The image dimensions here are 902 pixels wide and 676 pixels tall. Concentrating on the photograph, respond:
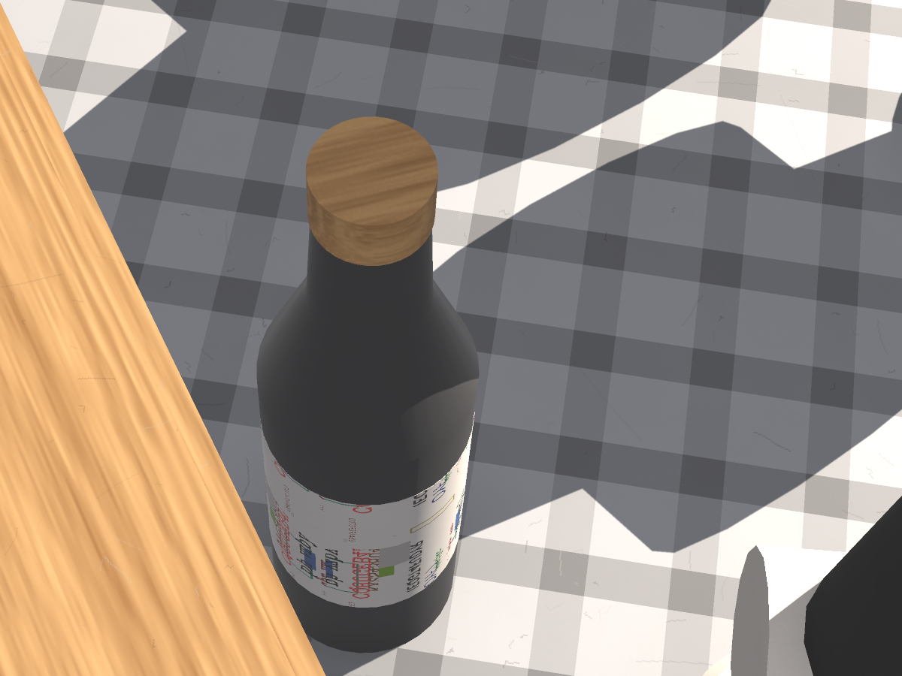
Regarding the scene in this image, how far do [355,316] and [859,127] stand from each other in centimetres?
33.7

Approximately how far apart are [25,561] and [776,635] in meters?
0.24

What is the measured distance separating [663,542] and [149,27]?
28.7 cm

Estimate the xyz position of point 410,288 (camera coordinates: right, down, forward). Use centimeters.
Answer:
(-1.0, -1.2, 44.6)

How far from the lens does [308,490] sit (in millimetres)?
510

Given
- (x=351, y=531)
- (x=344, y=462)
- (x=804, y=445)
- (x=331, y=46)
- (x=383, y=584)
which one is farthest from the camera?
(x=331, y=46)

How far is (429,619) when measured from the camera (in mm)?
607

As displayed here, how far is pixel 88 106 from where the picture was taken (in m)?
0.71

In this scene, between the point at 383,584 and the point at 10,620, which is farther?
the point at 383,584

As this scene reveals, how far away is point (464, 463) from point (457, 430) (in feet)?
0.11

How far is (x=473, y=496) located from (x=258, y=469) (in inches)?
2.92

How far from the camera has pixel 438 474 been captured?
50.9cm

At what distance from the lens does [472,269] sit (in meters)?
0.68

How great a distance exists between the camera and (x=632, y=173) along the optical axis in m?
0.71

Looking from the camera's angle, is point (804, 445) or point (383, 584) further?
point (804, 445)

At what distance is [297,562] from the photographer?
562 millimetres

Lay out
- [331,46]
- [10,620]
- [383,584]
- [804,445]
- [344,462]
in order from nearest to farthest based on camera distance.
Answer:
[10,620] < [344,462] < [383,584] < [804,445] < [331,46]

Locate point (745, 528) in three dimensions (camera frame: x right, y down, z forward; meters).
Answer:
(0.100, 0.065, 0.637)

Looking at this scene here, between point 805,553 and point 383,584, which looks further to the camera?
point 383,584

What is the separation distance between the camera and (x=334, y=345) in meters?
0.46

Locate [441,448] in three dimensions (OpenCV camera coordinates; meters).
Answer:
(-0.002, 0.029, 0.496)

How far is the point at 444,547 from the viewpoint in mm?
565

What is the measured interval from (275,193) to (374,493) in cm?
22.1
